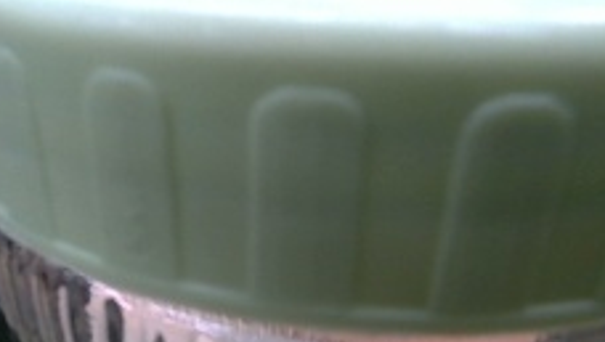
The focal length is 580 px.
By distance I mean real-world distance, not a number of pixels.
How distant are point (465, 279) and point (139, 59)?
2.9 cm

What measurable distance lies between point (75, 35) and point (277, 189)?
18 millimetres

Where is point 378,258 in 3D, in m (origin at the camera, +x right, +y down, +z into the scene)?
(0.006, 0.007, 0.043)

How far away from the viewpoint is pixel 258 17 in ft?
0.125

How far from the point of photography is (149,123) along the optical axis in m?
0.041

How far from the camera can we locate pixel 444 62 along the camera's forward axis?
0.124 ft

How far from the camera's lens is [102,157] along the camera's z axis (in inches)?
1.71

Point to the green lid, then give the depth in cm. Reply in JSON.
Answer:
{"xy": [367, 104], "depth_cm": 3.8}

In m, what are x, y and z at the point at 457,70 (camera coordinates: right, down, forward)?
(0.010, -0.006, 0.038)

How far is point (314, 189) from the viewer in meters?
0.041

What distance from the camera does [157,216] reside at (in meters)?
0.044

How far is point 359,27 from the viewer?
0.124ft

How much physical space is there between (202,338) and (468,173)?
25mm

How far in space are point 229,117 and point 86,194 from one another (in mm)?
15

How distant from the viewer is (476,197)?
0.136 feet
